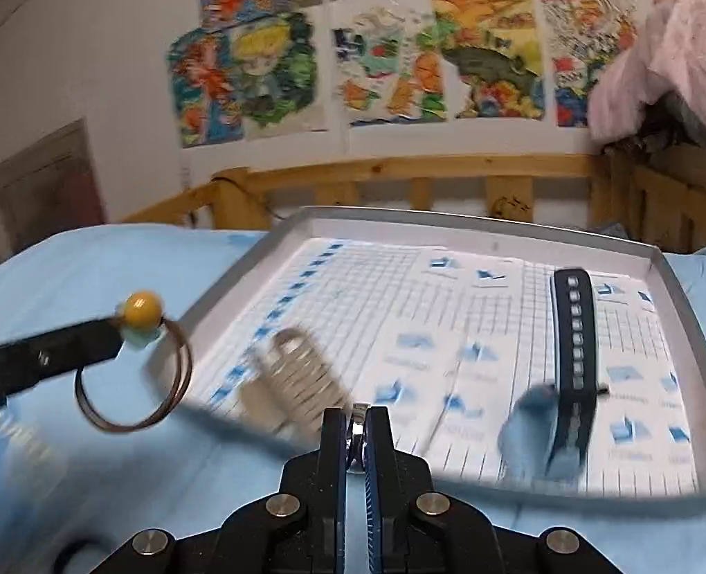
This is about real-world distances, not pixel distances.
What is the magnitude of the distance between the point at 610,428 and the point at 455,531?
0.199m

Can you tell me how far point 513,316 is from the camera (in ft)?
0.981

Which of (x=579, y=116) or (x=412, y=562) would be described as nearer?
(x=412, y=562)

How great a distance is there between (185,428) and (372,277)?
19.1 centimetres

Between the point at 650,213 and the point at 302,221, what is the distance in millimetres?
792

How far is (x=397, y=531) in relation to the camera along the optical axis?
6.8 cm

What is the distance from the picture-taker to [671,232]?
652 mm

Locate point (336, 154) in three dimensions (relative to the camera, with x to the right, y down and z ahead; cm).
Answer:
(-4.3, -36.4, 112.8)

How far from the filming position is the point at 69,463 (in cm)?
22.2

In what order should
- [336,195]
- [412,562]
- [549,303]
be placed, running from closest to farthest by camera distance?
[412,562], [549,303], [336,195]

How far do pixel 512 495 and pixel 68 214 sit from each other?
1927mm

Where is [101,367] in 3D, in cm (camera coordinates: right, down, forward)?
(-20.1, 6.2, 29.3)

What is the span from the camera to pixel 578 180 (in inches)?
36.96

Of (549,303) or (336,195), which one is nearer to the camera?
(549,303)

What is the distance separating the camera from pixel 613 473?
0.592ft

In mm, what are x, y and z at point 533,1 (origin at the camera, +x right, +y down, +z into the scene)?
(446, -713, 808)

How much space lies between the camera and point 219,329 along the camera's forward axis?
318 mm

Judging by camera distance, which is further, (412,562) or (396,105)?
(396,105)

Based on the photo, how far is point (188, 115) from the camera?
1.194 metres

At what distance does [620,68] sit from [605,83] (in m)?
0.057

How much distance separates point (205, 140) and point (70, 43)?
2.657 ft

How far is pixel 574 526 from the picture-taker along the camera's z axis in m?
0.156

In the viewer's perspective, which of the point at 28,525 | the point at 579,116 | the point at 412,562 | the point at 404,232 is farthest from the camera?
the point at 579,116
